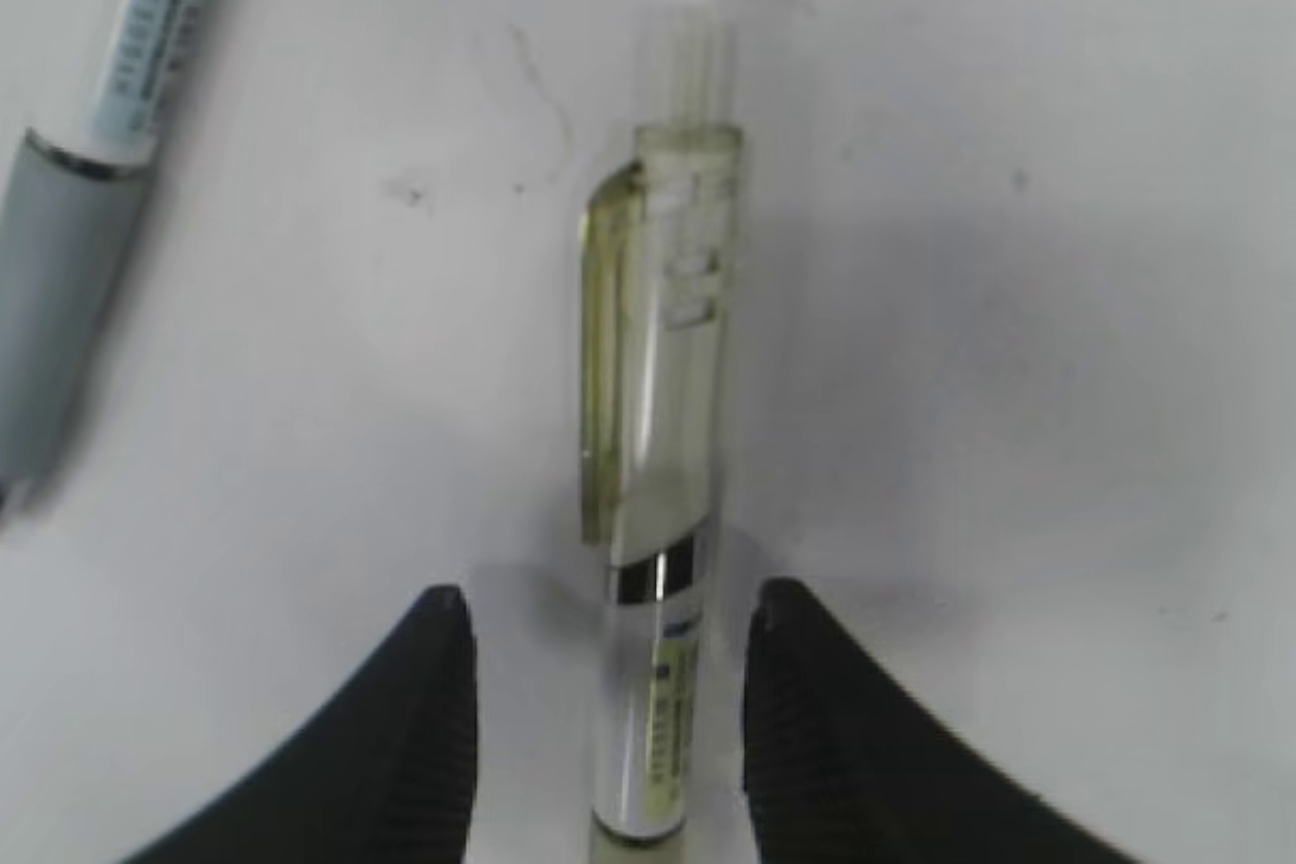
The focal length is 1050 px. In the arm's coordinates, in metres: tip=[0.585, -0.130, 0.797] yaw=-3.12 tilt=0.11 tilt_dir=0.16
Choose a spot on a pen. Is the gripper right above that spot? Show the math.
Pen: pixel (78, 193)
Going straight down, the gripper lands at: (605, 612)
Gap right in the picture ≈ -0.054 m
Gap up in the picture ≈ 0.046 m
Picture right, in the arm's axes = (cos(yaw), sin(yaw)) = (cos(-3.12), sin(-3.12)) = (-1.000, -0.022)
Picture up, in the arm's axes = (-sin(yaw), cos(yaw)) = (0.022, -1.000)
Move = gap right × picture right + gap up × picture up = -0.054 × (-1.000, -0.022) + 0.046 × (0.022, -1.000) = (0.055, -0.045) m
Goal = tip + move = (0.585, -0.130) + (0.055, -0.045) = (0.640, -0.175) m
Distance to move = √(0.055² + (-0.045)²) = 0.071 m
Lined up (within 0.02 m)? 0.071 ≥ 0.02, so no
